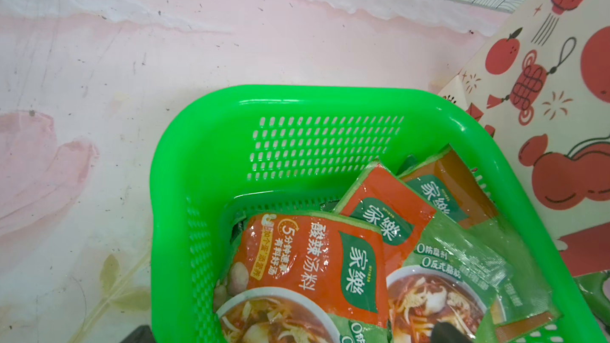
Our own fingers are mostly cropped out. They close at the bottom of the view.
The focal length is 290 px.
State the lateral offset of the bag @ (x=598, y=62) with respect to the gripper tips. Round it. Reply in plain English.
The sideways correction needed to align the end effector with the bag @ (x=598, y=62) is 21 cm to the right.
What forward distance along the tool axis separates the fingertips from the small green fitting @ (x=607, y=305)? Round it. Reply in plain English.
The fingertips would draw level with the small green fitting @ (x=607, y=305) after a forward move of 15 cm.
Robot, how far up or down in your own frame do you need to shift to line up with the bag @ (x=598, y=62)? Round it. Reply in plain English.
To bring the jaws onto the bag @ (x=598, y=62) vertically in the wrist view, the gripper should travel 7 cm up.
How far forward, along the gripper's axis, is the bag @ (x=598, y=62) from the tips of the jaws? Round it. Reply in plain English.
Looking down the gripper's axis, the fingertips are behind the bag @ (x=598, y=62) by 14 cm.
Gripper needs to go left or right to reach the small green fitting @ (x=607, y=305)? Reply in plain English.
To center on the small green fitting @ (x=607, y=305), the arm must translate right.
